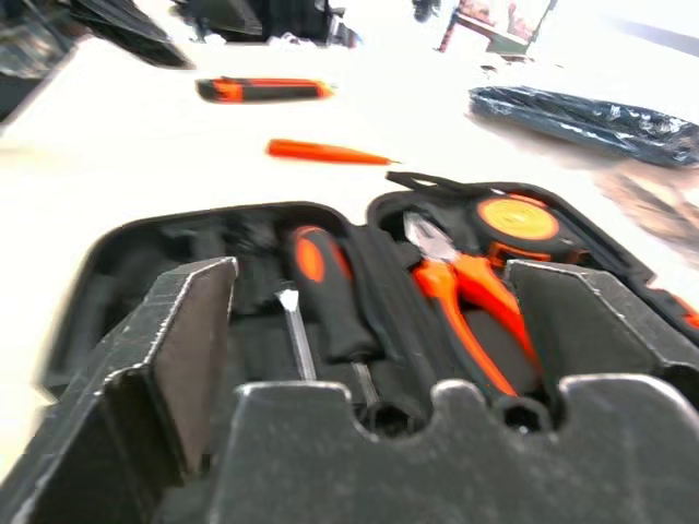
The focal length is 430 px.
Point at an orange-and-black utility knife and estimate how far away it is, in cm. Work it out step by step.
Pixel: (214, 90)
Endpoints: (198, 89), (332, 89)
Size in pixels = 332 - 198 = 134 px
Physical size ≈ 14.5 cm
Depth = focal length · physical size / size in pixels = 430 · 14.5 / 134 = 46.5 cm
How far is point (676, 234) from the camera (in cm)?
31.6
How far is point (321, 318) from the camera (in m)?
0.203
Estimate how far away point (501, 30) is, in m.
0.908
